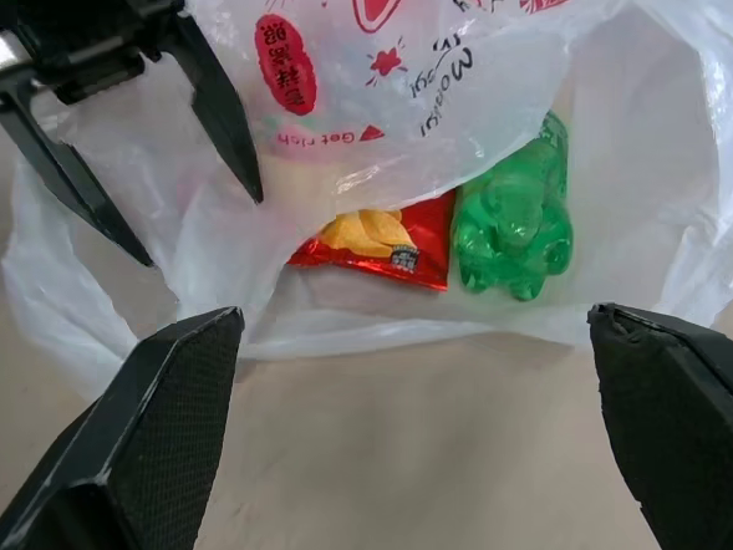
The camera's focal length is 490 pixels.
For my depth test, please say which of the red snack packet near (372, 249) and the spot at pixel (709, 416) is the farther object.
red snack packet near (372, 249)
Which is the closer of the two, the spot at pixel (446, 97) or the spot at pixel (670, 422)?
spot at pixel (670, 422)
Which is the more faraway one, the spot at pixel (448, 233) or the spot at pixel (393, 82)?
spot at pixel (448, 233)
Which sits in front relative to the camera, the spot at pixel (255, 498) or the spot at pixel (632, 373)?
spot at pixel (632, 373)
